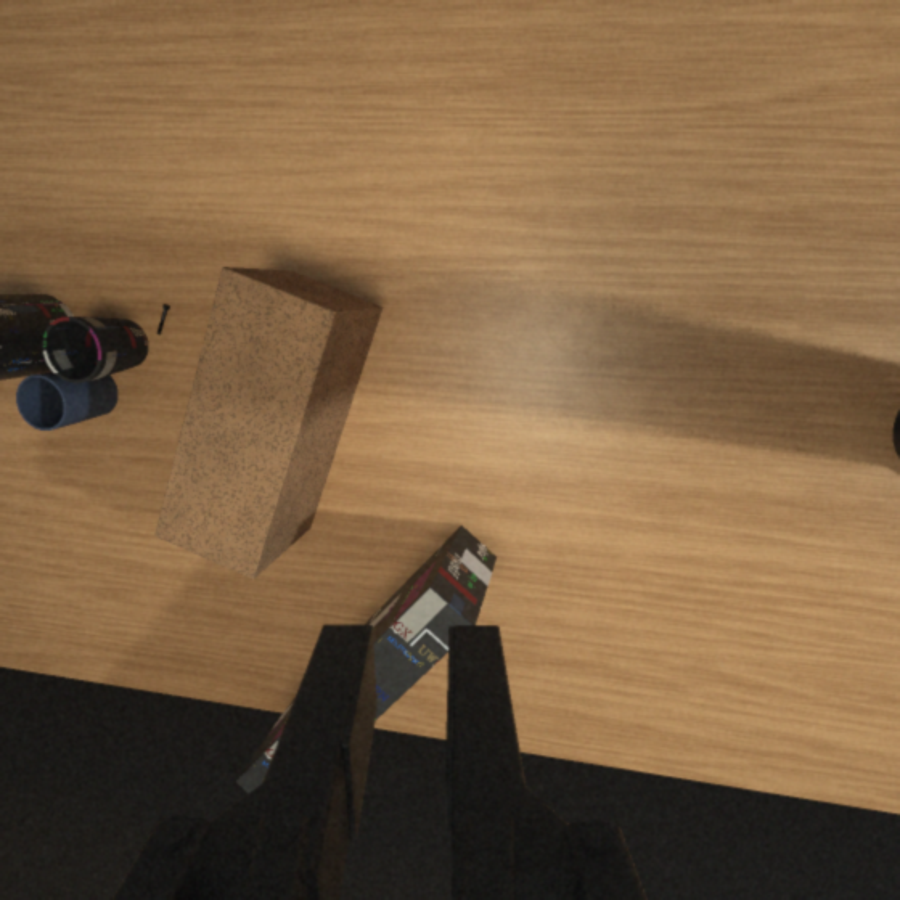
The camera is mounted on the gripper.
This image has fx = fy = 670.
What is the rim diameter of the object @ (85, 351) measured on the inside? 5 centimeters
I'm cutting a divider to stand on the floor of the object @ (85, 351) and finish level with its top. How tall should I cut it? 7 centimeters
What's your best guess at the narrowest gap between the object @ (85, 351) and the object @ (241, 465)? 11 centimeters
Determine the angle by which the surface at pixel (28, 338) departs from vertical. 0°
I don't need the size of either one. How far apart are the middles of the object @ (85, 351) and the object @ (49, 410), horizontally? 6 centimeters
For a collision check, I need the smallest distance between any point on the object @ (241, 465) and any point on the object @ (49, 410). 13 centimeters
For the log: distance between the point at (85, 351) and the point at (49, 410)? 7 centimeters
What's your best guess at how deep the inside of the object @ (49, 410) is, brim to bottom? 7 centimeters
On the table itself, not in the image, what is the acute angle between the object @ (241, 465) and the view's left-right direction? 70°
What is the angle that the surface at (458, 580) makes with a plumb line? 0°
